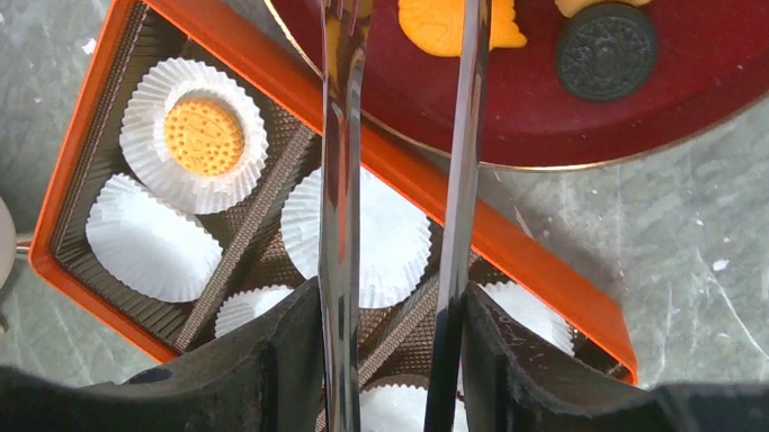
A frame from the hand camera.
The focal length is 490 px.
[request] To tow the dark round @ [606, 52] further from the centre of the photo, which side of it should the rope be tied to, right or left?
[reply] right
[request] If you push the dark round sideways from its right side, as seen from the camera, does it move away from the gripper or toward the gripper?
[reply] toward the gripper
